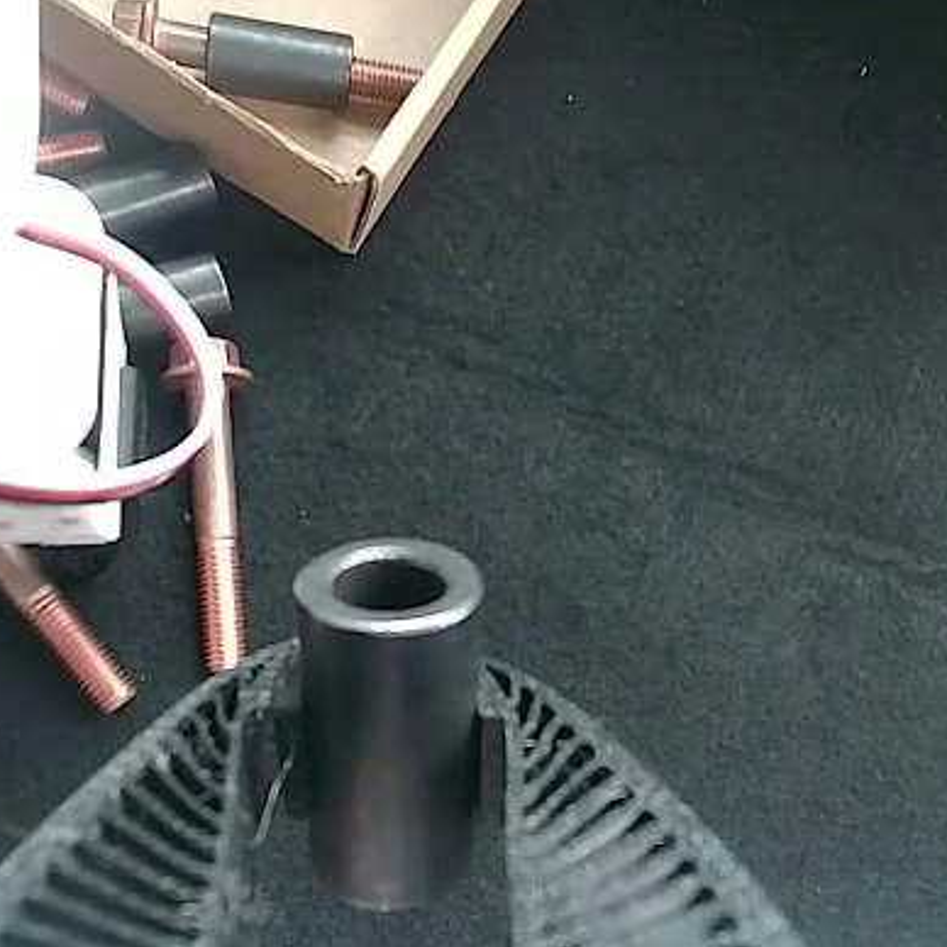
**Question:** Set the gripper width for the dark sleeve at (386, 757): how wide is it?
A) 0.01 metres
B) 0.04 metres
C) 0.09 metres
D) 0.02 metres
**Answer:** D)

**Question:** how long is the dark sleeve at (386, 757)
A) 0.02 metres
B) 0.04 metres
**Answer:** B)

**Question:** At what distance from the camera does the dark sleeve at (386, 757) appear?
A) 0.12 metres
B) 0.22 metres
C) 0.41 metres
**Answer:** A)

